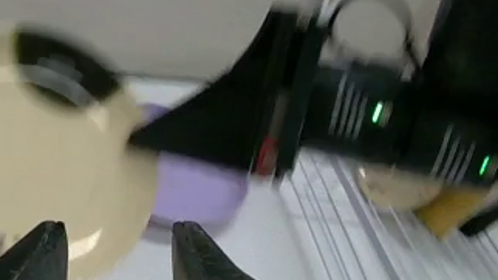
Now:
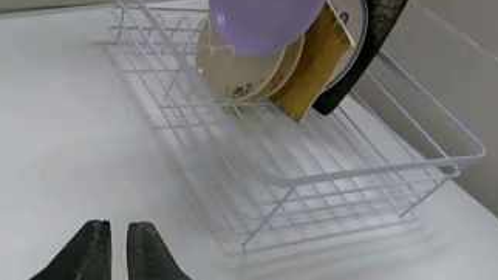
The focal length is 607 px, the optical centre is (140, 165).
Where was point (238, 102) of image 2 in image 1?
[379, 208]
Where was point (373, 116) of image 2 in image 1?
out of view
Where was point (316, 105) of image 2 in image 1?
[462, 228]
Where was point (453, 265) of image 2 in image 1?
out of view
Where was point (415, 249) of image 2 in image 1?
out of view
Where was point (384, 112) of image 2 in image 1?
out of view
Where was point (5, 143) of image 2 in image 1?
hidden
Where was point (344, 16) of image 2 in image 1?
out of view
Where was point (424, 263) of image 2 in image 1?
out of view
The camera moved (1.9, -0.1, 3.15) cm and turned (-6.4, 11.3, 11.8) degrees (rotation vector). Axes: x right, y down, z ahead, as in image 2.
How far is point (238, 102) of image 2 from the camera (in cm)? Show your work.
Match in image 1: (379, 208)
Lens distortion: small
With the camera's turn undone = (379, 208) rotated by (6.4, -11.3, -11.8) degrees = (247, 105)
Shift in x = 247 − 238 = 9 px, too small to triangulate
Estimated depth ≈ 75.2 cm
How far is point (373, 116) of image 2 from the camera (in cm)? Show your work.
Match in image 1: out of view, so can't triangulate
Estimated depth ≈ 85.9 cm
